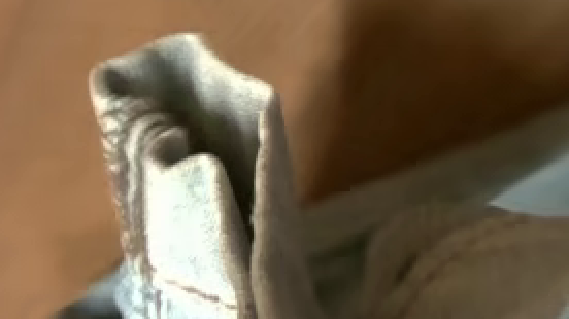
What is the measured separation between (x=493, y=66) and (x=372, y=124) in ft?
0.138

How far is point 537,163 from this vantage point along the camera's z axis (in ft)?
0.562

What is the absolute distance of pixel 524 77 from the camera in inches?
6.75

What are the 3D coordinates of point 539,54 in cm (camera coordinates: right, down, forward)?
(6.6, -2.7, 16.7)

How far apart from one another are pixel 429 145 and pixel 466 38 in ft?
0.114

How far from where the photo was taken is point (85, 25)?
24.3 cm

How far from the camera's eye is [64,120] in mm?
271

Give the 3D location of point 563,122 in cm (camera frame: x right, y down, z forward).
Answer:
(7.3, -1.0, 16.9)

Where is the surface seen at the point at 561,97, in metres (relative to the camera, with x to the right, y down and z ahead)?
(0.073, -0.016, 0.169)

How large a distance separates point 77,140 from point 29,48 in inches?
1.54

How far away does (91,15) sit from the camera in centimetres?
23.9

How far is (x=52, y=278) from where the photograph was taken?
0.326 meters

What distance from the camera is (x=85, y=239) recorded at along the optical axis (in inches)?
11.81

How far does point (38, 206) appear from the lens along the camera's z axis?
306 millimetres

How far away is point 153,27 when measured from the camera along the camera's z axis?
8.98 inches
